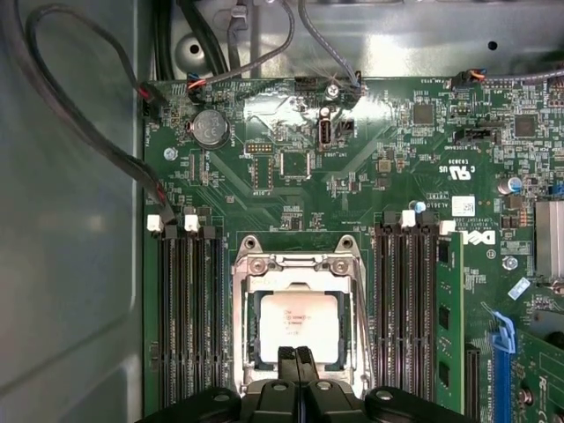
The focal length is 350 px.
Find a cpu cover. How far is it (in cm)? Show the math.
Location: (297, 278)
Edge pixels: (232, 316), (365, 315)
Size in the image = √((365 − 232)² + (316 − 315)²) = 133 px
Actual size ≈ 7.5 cm
Depth = focal length × actual size ÷ size in the image = 350 × 7.5 ÷ 133 = 19.7 cm
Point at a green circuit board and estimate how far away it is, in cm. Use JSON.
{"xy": [352, 176], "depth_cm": 20.0}
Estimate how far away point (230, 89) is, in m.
0.203
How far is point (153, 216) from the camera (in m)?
0.184
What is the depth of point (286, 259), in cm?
19.4
